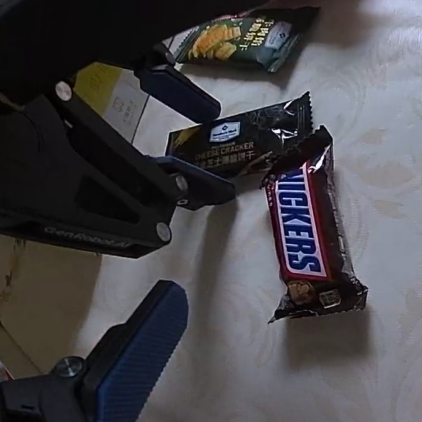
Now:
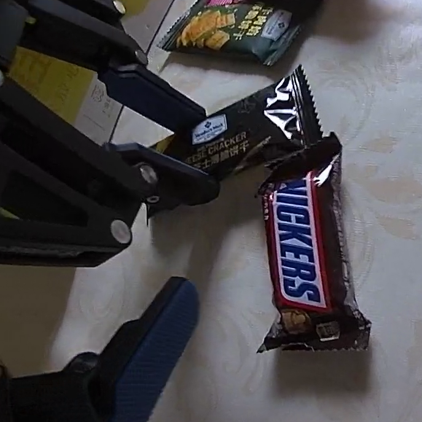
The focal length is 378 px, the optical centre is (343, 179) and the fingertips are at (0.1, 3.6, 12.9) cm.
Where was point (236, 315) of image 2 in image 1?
[247, 293]
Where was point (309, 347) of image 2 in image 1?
[314, 313]
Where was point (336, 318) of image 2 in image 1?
[336, 286]
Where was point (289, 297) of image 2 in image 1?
[294, 270]
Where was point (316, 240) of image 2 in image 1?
[315, 219]
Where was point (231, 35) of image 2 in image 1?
[238, 47]
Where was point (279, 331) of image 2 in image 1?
[287, 302]
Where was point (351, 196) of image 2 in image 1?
[346, 182]
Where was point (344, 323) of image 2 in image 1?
[344, 290]
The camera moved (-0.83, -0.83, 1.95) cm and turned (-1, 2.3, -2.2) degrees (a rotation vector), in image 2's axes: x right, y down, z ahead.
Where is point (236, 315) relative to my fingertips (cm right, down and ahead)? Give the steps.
In image 1: (247, 293)
Lens distortion: too large to triangulate
Estimated depth: about 14.6 cm
Right of the camera: about -4.5 cm
Down from the camera: about 5.7 cm
Offset = (right, down, depth) - fingertips = (-4.5, 5.7, 14.6) - (0.1, 3.6, 12.9) = (-4.6, 2.1, 1.7) cm
Would closing now pinch that exact spot? no
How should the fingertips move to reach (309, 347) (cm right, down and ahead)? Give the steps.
In image 1: (314, 313)
Lens distortion: too large to triangulate
Estimated depth: about 12.2 cm
Right of the camera: about -1.2 cm
Down from the camera: about 5.9 cm
Offset = (right, down, depth) - fingertips = (-1.2, 5.9, 12.2) - (0.1, 3.6, 12.9) = (-1.3, 2.3, -0.7) cm
Would closing now pinch that exact spot? no
